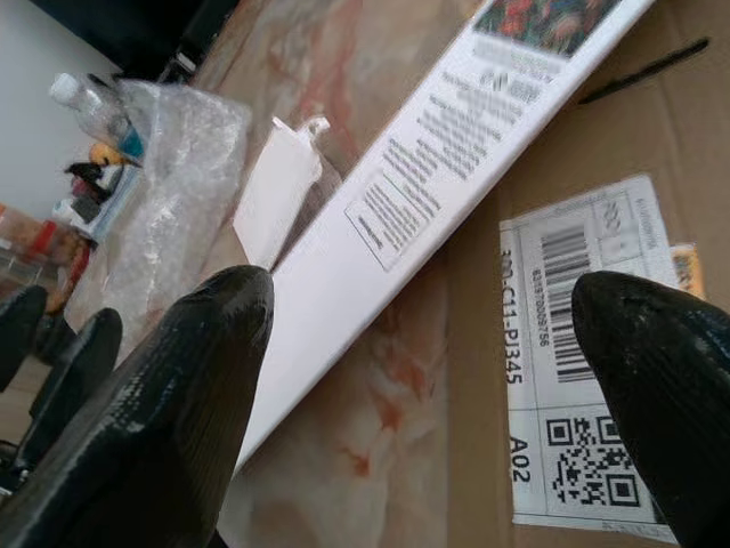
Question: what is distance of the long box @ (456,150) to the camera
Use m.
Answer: Depth: 0.149 m.

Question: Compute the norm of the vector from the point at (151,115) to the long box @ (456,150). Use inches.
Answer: The distance is about 12.8 in.

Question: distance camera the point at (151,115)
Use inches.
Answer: Estimated at 15.1 in.

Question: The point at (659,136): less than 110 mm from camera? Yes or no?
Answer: no

